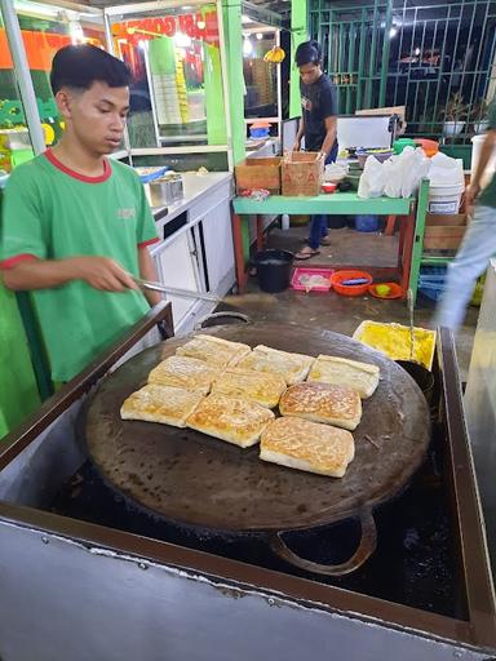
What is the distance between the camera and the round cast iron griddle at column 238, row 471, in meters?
The depth is 1.30 m.

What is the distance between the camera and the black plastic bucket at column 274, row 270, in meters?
The depth is 3.26 m.

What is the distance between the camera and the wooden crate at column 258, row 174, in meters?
The depth is 3.23 m.

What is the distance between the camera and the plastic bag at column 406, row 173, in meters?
The depth is 2.95 m.

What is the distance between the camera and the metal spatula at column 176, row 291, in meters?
The depth is 1.58 m.

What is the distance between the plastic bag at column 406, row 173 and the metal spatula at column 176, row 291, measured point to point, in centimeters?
About 184 cm, straight-line.

